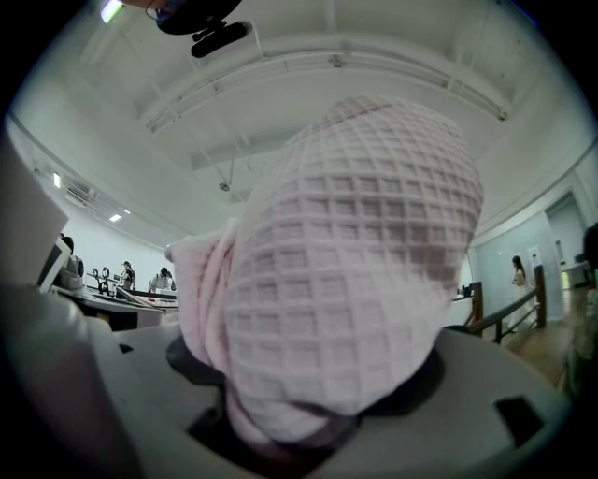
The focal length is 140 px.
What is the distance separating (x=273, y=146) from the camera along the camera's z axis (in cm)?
214.3

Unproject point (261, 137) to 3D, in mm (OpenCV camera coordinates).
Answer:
(-653, -1712, 1981)

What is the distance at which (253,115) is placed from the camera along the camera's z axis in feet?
5.318

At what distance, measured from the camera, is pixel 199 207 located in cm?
268.4

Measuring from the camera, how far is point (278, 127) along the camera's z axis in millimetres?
1858

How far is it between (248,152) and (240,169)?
1.711 ft

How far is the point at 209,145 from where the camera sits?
1.979 meters

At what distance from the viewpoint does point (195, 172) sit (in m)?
2.407

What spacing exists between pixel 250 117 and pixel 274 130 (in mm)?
419

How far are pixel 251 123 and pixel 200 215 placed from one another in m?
2.181

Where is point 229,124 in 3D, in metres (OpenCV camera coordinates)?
(-1.117, -1.810, 1.698)

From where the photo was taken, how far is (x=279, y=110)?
159.9 centimetres

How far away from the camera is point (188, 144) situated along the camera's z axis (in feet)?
6.057

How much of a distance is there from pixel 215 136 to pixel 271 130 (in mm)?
971
